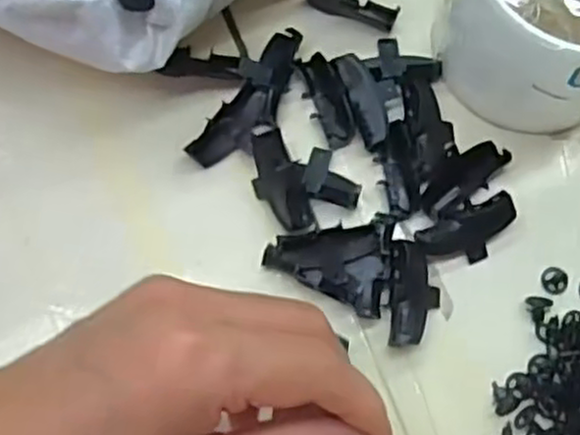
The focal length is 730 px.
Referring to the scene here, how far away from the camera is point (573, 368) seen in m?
0.284

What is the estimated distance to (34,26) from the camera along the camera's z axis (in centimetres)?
27.5

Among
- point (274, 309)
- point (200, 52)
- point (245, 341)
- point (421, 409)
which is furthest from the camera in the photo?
point (200, 52)

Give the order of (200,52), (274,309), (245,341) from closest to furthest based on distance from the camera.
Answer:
(245,341) → (274,309) → (200,52)

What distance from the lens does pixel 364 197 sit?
0.998ft

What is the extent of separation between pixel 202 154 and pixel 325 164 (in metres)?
0.052

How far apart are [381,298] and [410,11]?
0.131 metres

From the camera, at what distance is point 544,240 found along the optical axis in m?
0.304

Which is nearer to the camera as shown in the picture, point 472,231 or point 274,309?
point 274,309

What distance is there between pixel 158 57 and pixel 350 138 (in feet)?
0.288

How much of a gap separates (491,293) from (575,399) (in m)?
0.051

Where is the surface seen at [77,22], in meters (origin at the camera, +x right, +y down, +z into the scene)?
(-0.079, -0.072, 0.273)

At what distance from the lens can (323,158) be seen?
12.25 inches

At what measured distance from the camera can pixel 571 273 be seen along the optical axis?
299mm

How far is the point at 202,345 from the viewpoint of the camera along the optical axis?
19.3cm

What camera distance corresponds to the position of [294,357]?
0.204 metres

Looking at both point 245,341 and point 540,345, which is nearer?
point 245,341

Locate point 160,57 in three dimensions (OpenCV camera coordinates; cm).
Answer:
(-4.9, -6.0, 27.7)

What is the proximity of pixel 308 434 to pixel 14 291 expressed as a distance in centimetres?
14.9

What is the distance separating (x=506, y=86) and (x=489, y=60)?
0.044 feet

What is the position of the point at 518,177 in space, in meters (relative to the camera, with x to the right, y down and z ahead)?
(0.098, -0.017, 0.311)

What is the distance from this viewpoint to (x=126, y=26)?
0.269 m

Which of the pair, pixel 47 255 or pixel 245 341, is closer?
pixel 245 341
